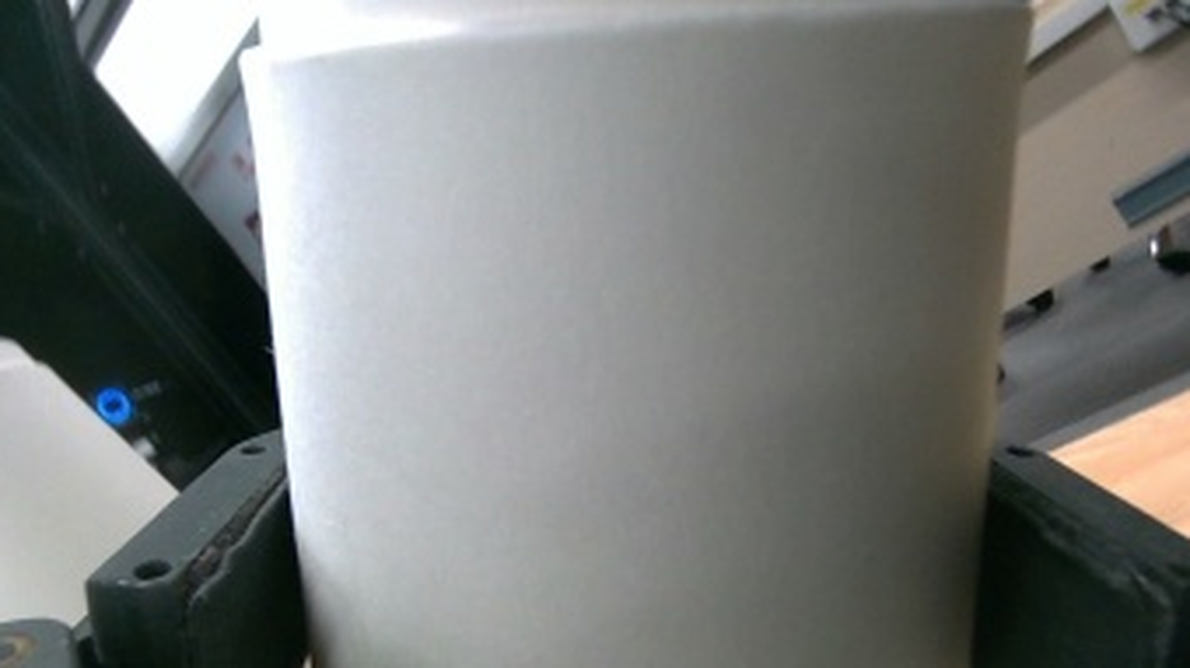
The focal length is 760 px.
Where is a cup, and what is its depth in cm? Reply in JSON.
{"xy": [642, 431], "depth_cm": 5.4}
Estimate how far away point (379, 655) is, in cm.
6.7
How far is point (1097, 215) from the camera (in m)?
1.25
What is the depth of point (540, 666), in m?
0.06
